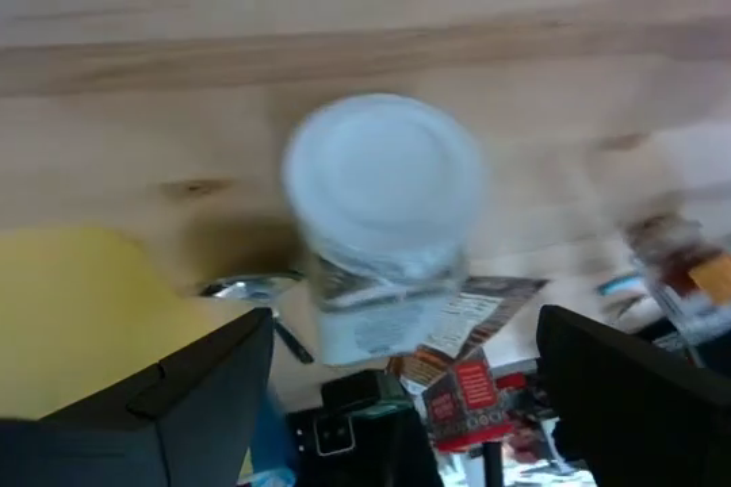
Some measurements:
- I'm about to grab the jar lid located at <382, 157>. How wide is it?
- around 45 mm
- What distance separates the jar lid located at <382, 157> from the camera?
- around 97 mm
